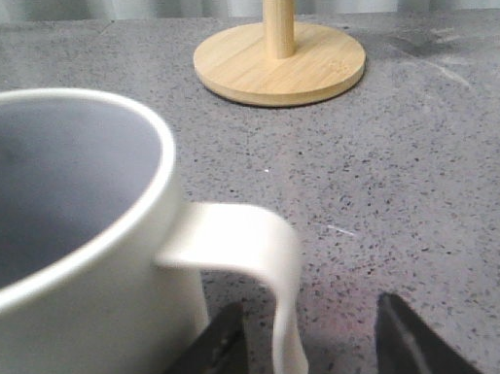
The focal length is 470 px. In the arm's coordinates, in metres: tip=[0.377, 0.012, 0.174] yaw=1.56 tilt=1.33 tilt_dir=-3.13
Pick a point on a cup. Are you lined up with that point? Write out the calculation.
Cup: at (103, 248)
Spot straight below the gripper: (312, 332)
Error right in the picture ≈ -0.030 m
Error up in the picture ≈ -0.017 m (measured parallel to the ground, though from here the point appears above the landing spot)
Picture right, in the arm's axes = (cos(yaw), sin(yaw)) = (cos(1.56), sin(1.56)) = (0.011, 1.000)
Picture up, in the arm's axes = (-sin(yaw), cos(yaw)) = (-1.000, 0.011)
Move = error right × picture right + error up × picture up = -0.030 × (0.011, 1.000) + (-0.017) × (-1.000, 0.011) = (0.017, -0.030) m
New position = tip + move = (0.377, 0.012) + (0.017, -0.030) = (0.394, -0.018) m
Length of the move = √(0.017² + (-0.030)²) = 0.034 m
Lined up (within 0.02 m)? 0.034 ≥ 0.02, so no
